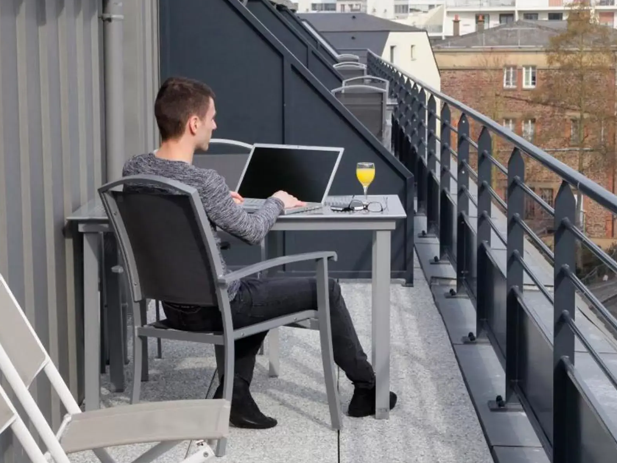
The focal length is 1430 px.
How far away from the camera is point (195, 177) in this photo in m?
5.32

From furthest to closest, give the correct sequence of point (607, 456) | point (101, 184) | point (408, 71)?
point (408, 71), point (101, 184), point (607, 456)

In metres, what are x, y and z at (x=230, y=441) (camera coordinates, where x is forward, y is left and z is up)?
(5.66, 0.31, -0.83)

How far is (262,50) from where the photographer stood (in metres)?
9.39

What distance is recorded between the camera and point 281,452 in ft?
18.0

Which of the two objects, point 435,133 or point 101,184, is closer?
point 101,184

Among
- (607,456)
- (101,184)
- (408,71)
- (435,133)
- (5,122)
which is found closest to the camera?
(607,456)

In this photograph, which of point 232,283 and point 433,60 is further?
point 433,60

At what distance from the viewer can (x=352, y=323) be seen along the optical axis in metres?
6.83

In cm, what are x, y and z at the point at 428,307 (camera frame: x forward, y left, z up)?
(840, -71, -45)

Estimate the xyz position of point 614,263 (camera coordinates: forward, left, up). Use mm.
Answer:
(3800, -818, -86)

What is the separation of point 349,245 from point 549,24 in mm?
70647

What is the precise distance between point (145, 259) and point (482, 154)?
89.0 inches

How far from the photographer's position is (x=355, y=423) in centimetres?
586

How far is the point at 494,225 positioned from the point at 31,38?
8.88 feet

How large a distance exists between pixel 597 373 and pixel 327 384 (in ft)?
3.66

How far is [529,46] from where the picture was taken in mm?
71239

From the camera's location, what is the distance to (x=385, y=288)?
5.84 m

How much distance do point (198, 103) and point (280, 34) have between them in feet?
35.8

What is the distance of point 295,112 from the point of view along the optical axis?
939cm

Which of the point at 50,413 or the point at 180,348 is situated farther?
the point at 180,348

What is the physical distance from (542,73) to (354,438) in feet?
217

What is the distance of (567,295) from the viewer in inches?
182
